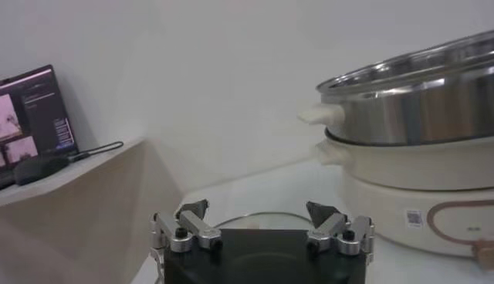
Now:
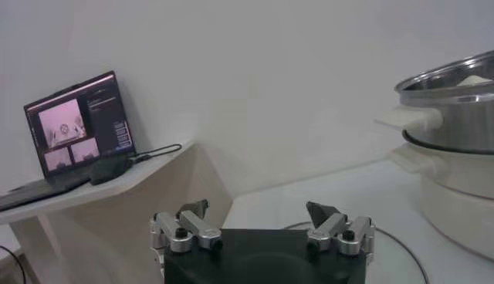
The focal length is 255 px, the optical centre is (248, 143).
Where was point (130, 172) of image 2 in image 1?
[63, 171]
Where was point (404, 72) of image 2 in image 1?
[341, 72]
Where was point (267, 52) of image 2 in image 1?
[213, 49]
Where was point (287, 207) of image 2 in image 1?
[231, 202]
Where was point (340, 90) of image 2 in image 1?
[284, 88]
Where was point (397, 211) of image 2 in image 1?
[326, 201]
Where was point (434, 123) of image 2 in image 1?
[339, 118]
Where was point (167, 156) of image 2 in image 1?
[107, 154]
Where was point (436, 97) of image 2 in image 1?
[339, 95]
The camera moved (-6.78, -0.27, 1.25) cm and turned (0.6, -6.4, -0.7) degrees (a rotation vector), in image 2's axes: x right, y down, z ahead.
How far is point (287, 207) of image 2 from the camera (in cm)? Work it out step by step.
Same point in image 1: (231, 202)
Lens distortion: small
With the camera's turn undone = (231, 202) rotated by (-0.6, 6.4, 0.7) degrees = (259, 205)
Disparity in x = 259 - 287 = -28 px
Pixels from centre = 259 - 248 = 11 px
Depth = (focal length × move right - pixels from centre × move ahead) / disparity = (255 × (-6.78) - 11 × 1.25) / (-28) = (-1728.9 - 13.75) / (-28) = -1742.65 / (-28) = 62.2 cm
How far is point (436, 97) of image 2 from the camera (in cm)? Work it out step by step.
Same point in image 1: (339, 95)
Lens distortion: small
With the camera's turn undone = (339, 95) rotated by (-0.6, 6.4, 0.7) degrees = (373, 97)
Disparity in x = 373 - 436 = -63 px
Pixels from centre = 373 - 248 = 125 px
Depth = (focal length × move right - pixels from centre × move ahead) / disparity = (255 × (-6.78) - 125 × 1.25) / (-63) = (-1728.9 - 156.25) / (-63) = -1885.15 / (-63) = 29.9 cm
